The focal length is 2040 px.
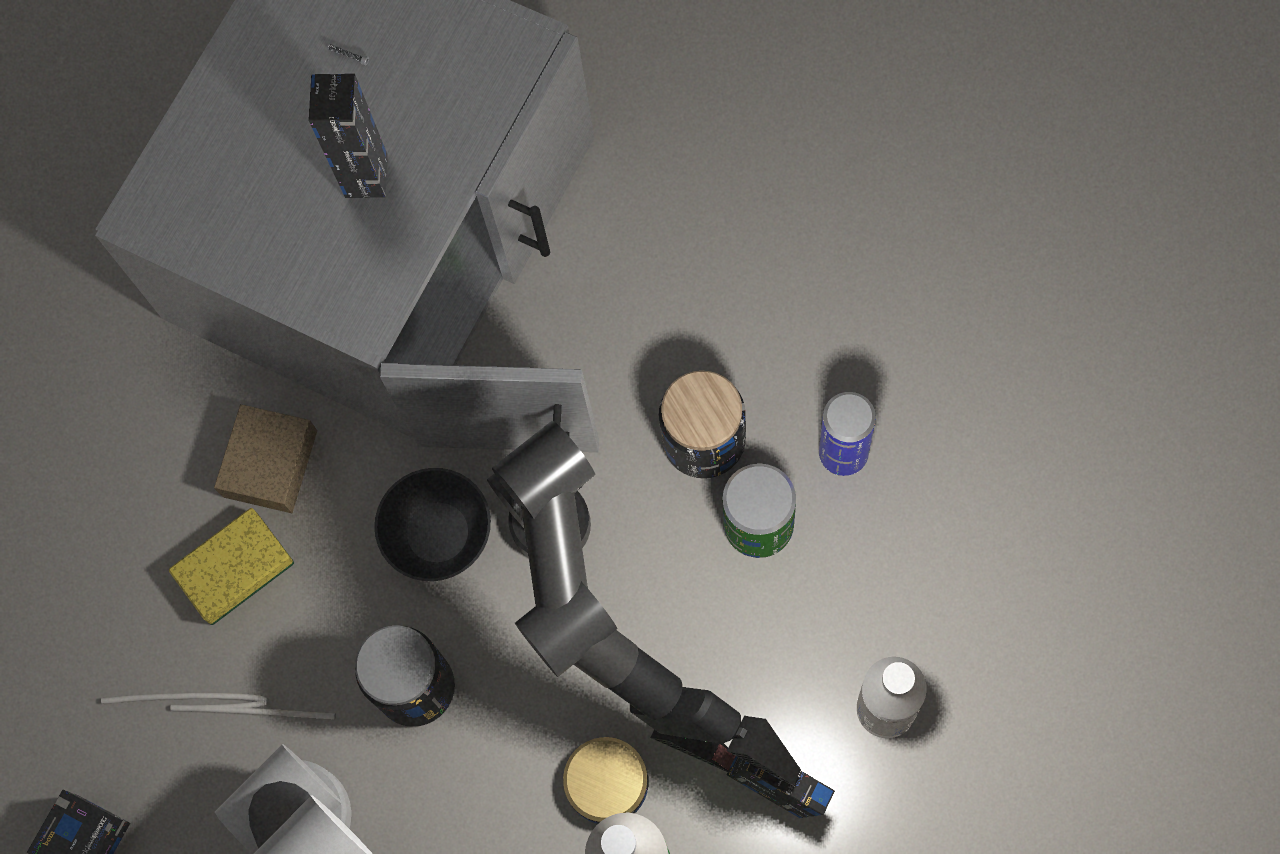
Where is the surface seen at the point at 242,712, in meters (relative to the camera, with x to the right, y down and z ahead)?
(-0.413, 0.297, 2.116)

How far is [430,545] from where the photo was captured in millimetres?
2159

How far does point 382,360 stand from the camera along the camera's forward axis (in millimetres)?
1974

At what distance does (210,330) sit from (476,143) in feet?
1.247

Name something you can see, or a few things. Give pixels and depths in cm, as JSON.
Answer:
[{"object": "box", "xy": [348, 135], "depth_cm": 188.1}, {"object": "sponge", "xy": [231, 566], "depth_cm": 213.7}]

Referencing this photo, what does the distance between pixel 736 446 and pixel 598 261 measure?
28.7 cm

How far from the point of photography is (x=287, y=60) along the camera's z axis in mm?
2069

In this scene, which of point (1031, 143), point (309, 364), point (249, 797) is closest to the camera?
point (249, 797)

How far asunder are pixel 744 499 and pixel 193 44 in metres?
0.862

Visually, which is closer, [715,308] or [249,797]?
[249,797]

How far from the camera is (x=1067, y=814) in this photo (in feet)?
6.720

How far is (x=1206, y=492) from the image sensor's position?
2.137 meters

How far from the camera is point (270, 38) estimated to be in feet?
6.814

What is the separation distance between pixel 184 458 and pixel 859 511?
2.393 feet

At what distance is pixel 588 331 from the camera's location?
222.5 centimetres

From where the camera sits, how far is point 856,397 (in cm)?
204.7

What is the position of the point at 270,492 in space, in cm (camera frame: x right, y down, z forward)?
(-38.9, 6.9, 214.6)

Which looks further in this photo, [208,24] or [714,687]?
[208,24]
